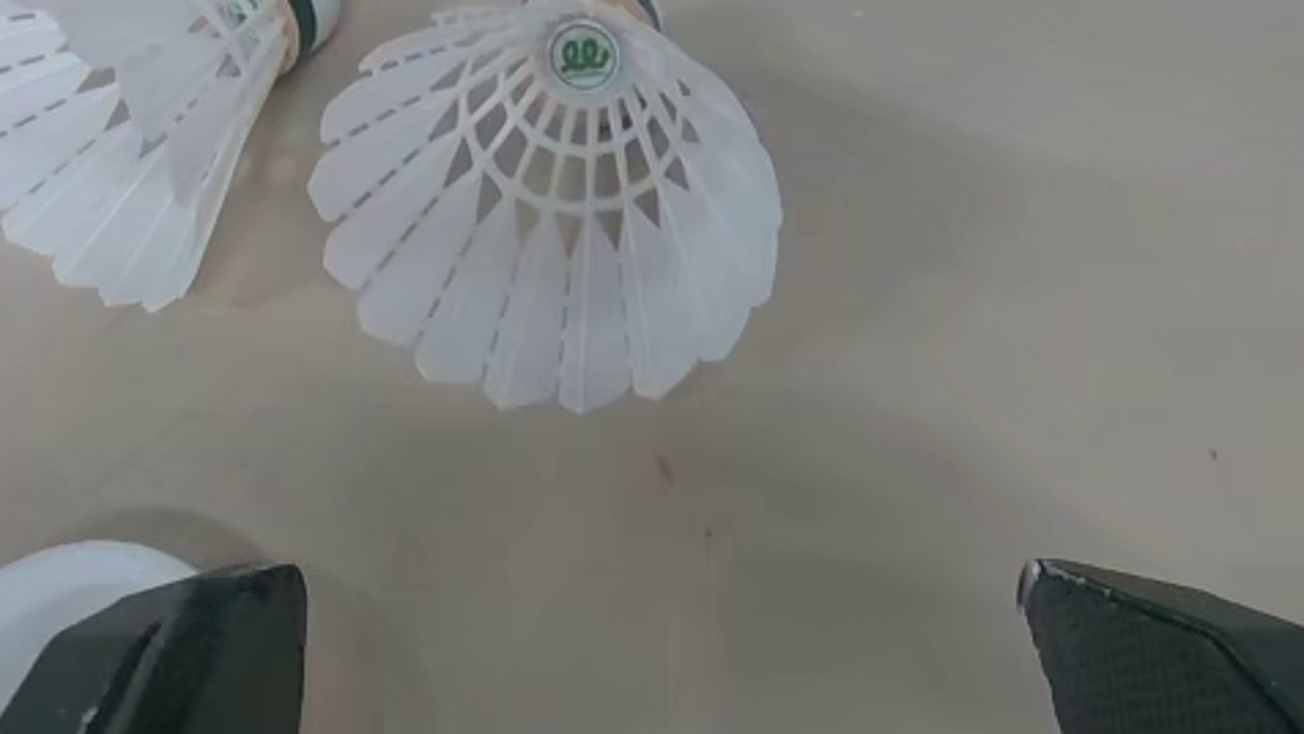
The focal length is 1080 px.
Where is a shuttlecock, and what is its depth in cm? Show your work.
Position in the image: (549, 193)
Opposite edges: (362, 319), (729, 95)
Apparent size = √((729 − 362)² + (319 − 95)²) = 430 px
Real size ≈ 7.3 cm
Depth = focal length × real size / apparent size = 1080 × 7.3 / 430 = 18.3 cm
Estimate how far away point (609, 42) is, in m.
0.185
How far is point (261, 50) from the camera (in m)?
0.195
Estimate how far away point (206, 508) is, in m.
0.170
